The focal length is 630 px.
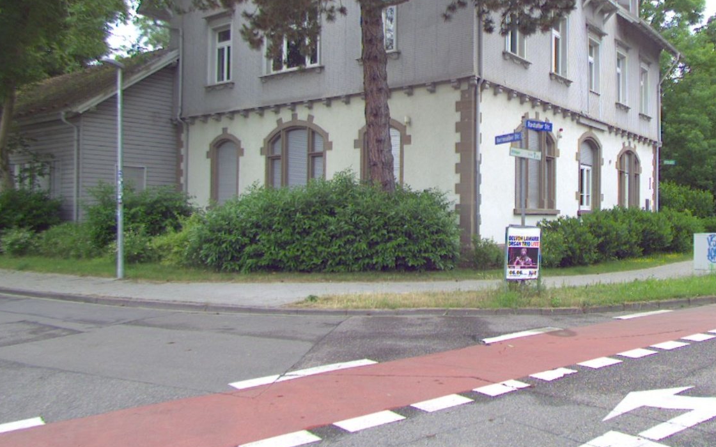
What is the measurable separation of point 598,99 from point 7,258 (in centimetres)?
1947

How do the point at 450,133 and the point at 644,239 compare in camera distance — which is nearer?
the point at 450,133

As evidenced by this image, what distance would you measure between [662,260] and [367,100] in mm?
10176

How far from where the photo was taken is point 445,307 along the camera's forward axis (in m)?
9.85

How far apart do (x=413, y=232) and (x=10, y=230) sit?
13156mm

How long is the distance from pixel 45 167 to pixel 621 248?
19715 millimetres

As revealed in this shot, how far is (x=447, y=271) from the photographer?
45.4ft

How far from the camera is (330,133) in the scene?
63.3 ft

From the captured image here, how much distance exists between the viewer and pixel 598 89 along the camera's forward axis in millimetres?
22360

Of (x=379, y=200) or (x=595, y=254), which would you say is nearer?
(x=379, y=200)

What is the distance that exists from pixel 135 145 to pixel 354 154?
923 cm

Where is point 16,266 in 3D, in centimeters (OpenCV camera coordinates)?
(-843, 102, 1692)

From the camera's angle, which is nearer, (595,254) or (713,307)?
(713,307)

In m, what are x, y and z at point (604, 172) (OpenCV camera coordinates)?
(9.32, -1.84, 23.08)

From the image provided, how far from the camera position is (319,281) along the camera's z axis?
42.8 feet

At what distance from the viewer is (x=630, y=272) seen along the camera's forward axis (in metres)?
15.0

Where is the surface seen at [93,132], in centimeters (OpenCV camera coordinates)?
(-887, -300, 2257)

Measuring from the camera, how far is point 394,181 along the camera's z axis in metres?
17.9

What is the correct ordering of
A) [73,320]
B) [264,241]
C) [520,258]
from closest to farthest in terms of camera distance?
1. [73,320]
2. [520,258]
3. [264,241]

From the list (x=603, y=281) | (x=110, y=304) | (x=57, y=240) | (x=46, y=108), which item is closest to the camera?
(x=110, y=304)

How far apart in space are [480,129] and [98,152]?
13557mm

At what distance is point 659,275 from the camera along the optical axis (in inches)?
562

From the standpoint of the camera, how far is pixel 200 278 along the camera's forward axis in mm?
13589
